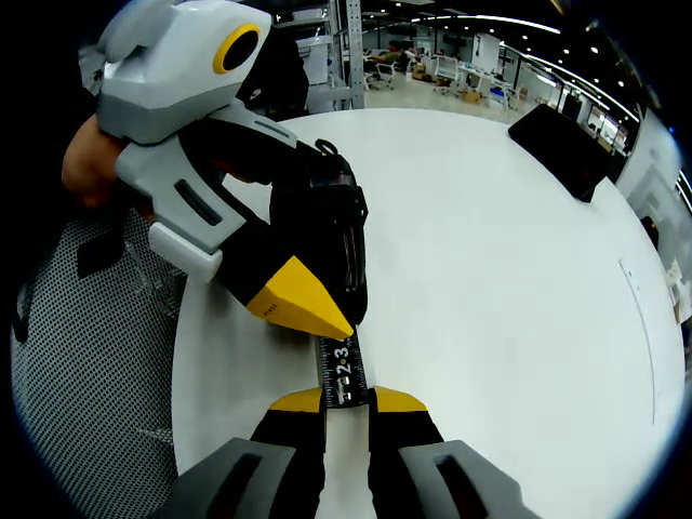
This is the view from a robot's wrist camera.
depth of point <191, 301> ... 16 centimetres
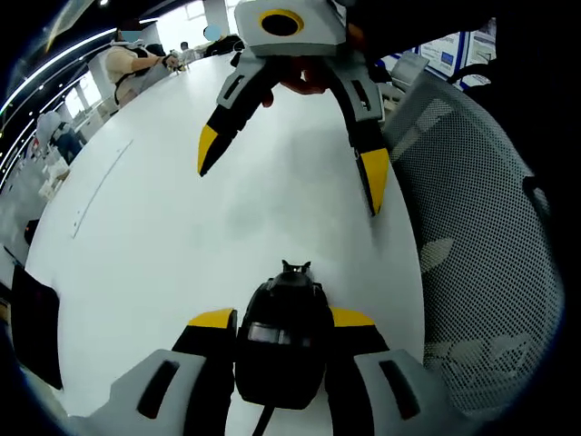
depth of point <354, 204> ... 22 centimetres
